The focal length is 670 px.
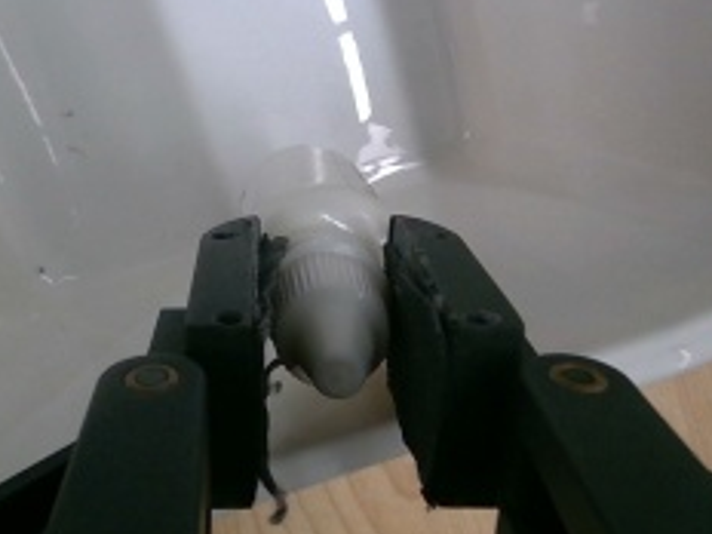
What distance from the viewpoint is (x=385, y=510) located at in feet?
0.825

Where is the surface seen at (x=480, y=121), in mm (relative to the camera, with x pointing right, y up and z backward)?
(39, 47, -218)

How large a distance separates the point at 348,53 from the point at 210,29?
0.141 ft

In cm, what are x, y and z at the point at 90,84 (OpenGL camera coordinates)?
(-8.0, 5.5, -19.2)

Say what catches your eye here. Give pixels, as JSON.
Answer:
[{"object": "small bottle", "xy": [326, 311]}]

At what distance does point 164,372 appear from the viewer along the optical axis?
0.072m

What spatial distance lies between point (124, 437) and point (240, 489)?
0.026 metres

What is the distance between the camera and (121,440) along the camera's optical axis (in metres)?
0.062

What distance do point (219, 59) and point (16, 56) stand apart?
0.198 ft

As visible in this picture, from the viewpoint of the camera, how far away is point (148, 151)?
0.200 m

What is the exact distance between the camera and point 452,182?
217 millimetres

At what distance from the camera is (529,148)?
217 millimetres

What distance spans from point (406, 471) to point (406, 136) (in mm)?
120

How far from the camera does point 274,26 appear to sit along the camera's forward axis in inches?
7.82

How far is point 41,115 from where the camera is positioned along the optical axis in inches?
7.51

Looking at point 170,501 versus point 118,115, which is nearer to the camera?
point 170,501

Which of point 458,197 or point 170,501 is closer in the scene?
point 170,501
